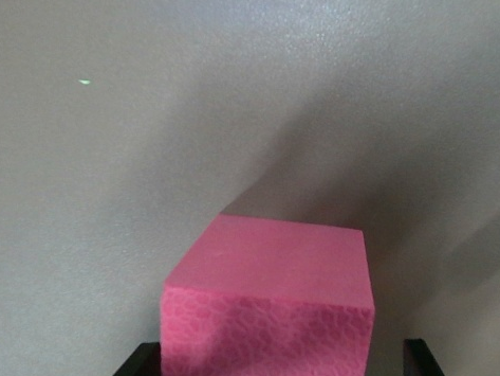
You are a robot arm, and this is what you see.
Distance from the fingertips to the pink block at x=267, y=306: 6.0 cm.
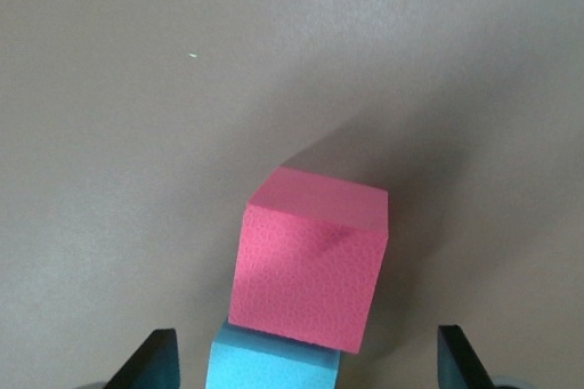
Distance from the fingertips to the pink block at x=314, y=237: 3.7 cm.
